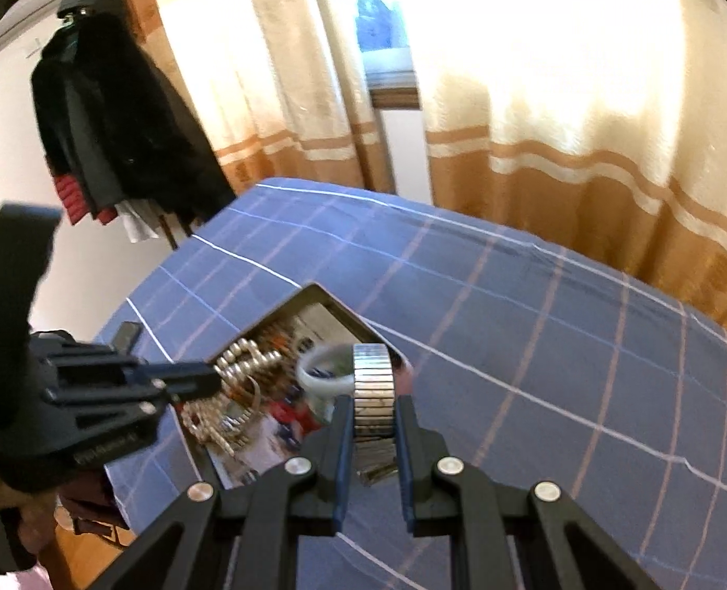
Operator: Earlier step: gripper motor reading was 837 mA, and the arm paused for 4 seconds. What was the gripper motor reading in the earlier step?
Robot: The gripper motor reading was 837 mA.
Operator: Does the spot at pixel (297, 426) sit beyond the 60 cm mark from the camera?
Robot: No.
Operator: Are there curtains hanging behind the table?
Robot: Yes, cream and golden-brown curtains hang behind it.
Operator: Distance between the spot at pixel (152, 354) and the metal watch at pixel (373, 386) please
(Unit: centimetres) Just the number.
Robot: 40.8
Operator: What is the true 3D distance from the spot at pixel (560, 478) to the spot at pixel (297, 426), in centimetres? Just the number.
Robot: 22.6
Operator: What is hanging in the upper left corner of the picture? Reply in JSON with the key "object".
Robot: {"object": "dark coat"}
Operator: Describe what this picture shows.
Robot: A black gripper holds a stretchy metal band above a tray of jewelry on a bed or table covered with a blue checked cloth, with curtains and hanging clothes in the background.
Operator: how far the spot at pixel (615, 261) from the spot at pixel (373, 510)
(Unit: centimetres) Just the number.
Robot: 74.1
